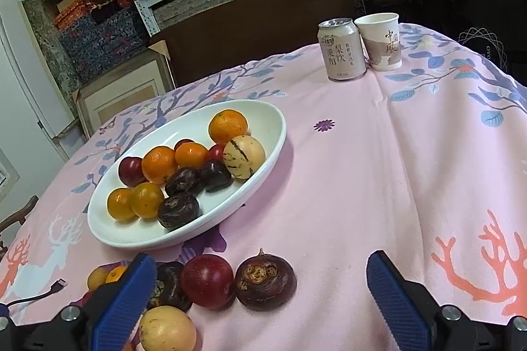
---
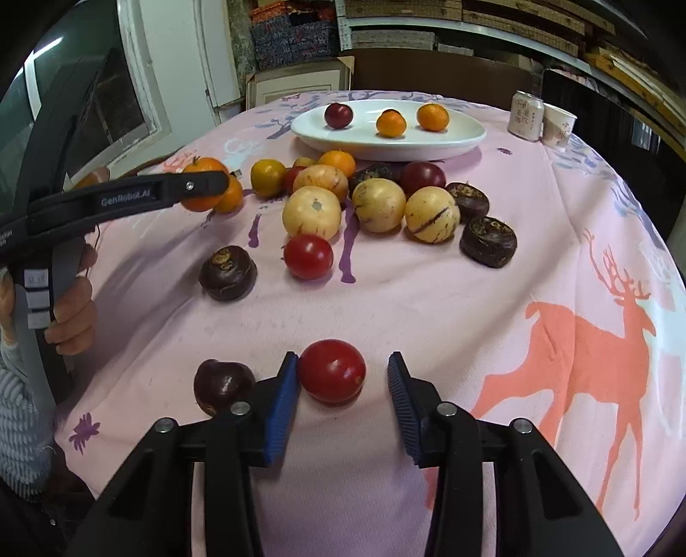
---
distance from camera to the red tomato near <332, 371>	4.2 inches.
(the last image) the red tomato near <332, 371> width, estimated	1.1 inches.
